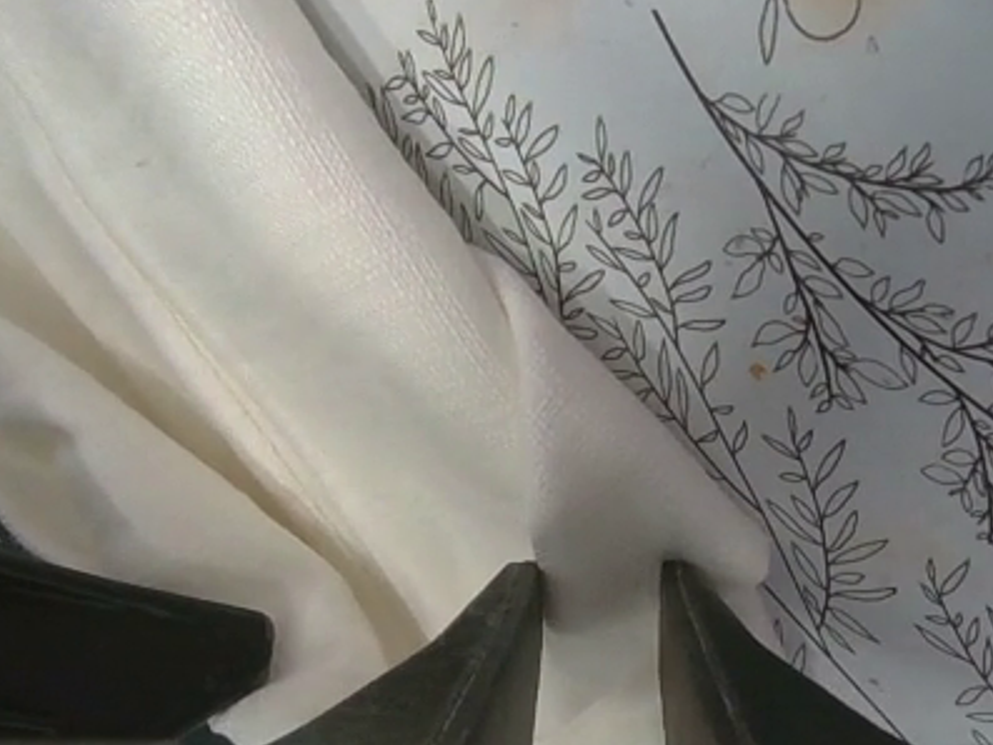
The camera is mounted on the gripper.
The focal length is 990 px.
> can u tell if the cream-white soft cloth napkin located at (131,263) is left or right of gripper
left
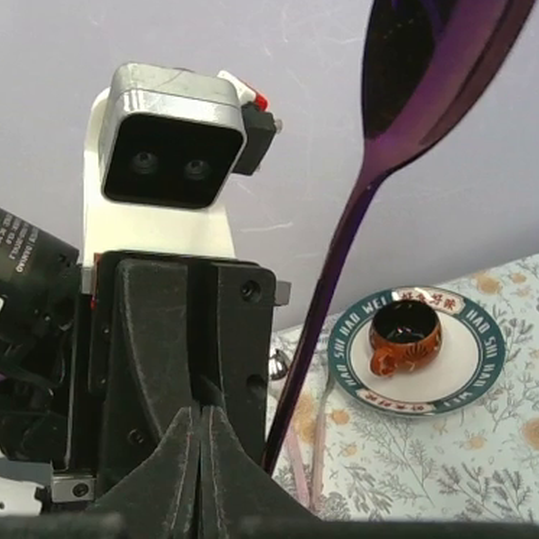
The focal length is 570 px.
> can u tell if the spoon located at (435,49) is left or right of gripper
right
